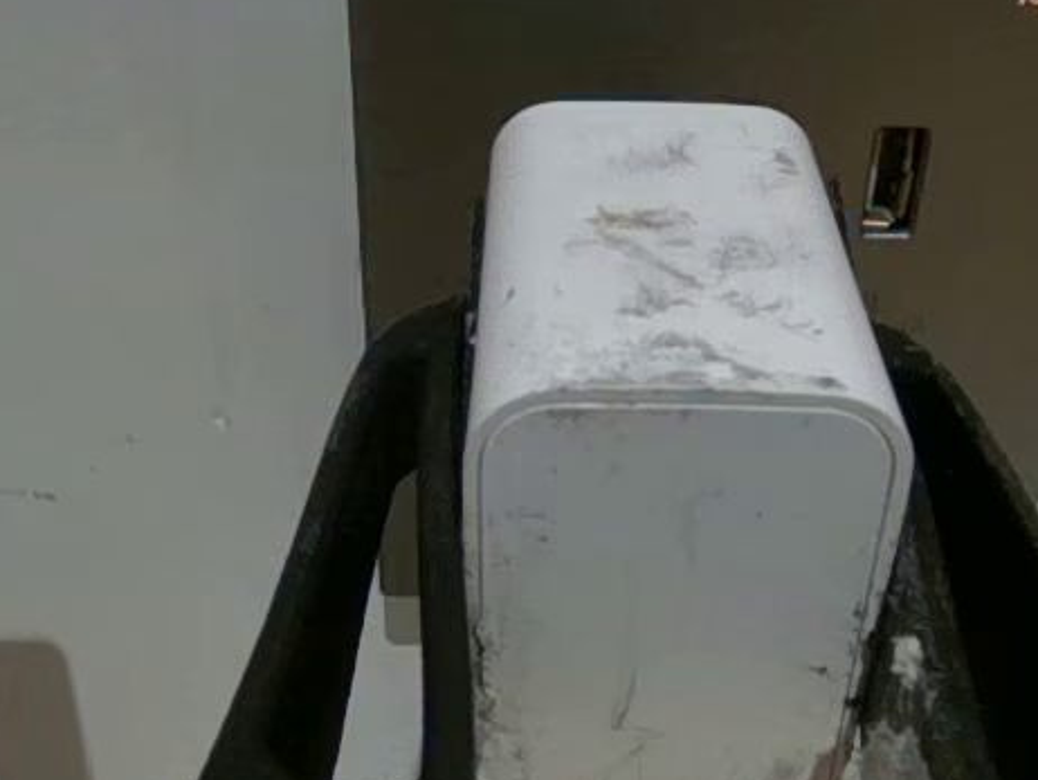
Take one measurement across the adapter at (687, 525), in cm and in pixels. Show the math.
True span ≈ 3.1 cm
Opposite edges: (463, 525), (904, 525)
Span in the image = 904 − 463 = 441 px
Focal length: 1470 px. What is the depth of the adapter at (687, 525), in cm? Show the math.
Distance = focal length × true span ÷ span in the image = 1470 × 3.1 ÷ 441 = 10.3 cm
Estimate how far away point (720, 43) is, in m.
0.15
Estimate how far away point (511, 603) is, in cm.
10.6
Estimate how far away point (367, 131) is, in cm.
15.4
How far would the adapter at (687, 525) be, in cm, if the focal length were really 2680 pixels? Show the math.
Distance = focal length × true span ÷ span in the image = 2680 × 3.1 ÷ 441 = 18.8 cm
